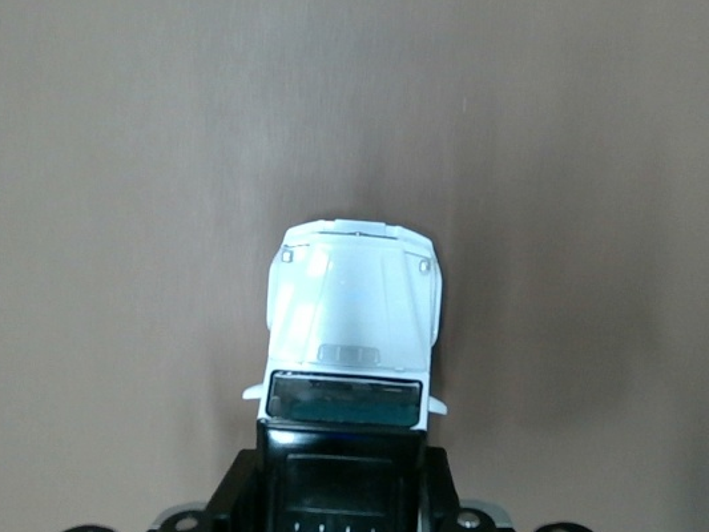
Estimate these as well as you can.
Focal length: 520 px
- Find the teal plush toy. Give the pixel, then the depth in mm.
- No teal plush toy visible
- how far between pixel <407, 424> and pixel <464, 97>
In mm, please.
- Approximately 102 mm
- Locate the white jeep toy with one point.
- <351, 355>
